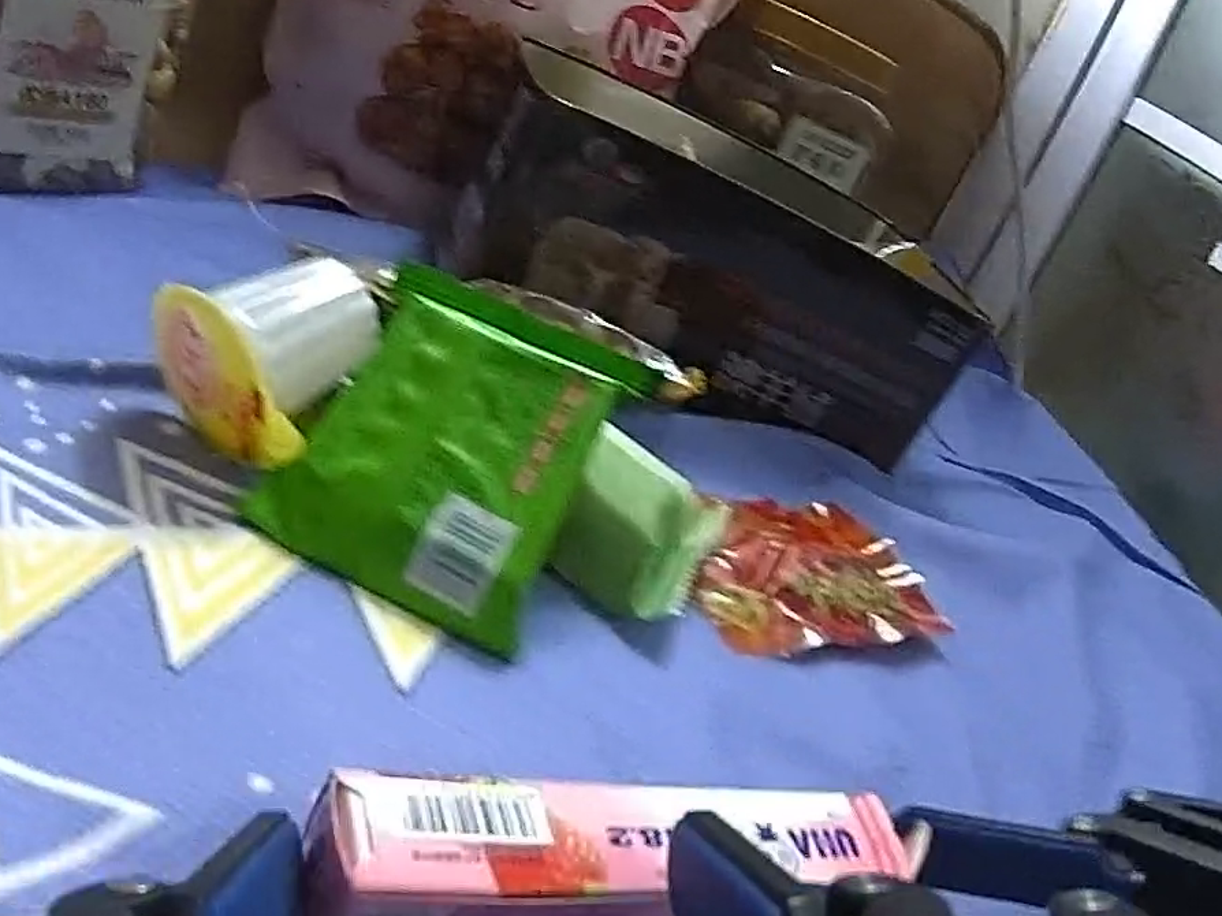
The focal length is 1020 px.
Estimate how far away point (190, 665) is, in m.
0.187
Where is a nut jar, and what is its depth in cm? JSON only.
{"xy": [70, 37], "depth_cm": 31.1}
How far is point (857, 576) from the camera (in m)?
0.303
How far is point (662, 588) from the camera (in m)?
0.251
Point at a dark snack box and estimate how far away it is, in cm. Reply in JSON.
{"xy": [617, 204], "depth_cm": 32.4}
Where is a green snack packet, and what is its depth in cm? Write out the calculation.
Location: (435, 481)
Edges: (339, 394), (566, 509)
Apparent size = sqrt((566 - 339)**2 + (509 - 394)**2) = 254 px
Real size ~ 5.8 cm
Depth = focal length * real size / apparent size = 1020 * 5.8 / 254 = 23.3 cm
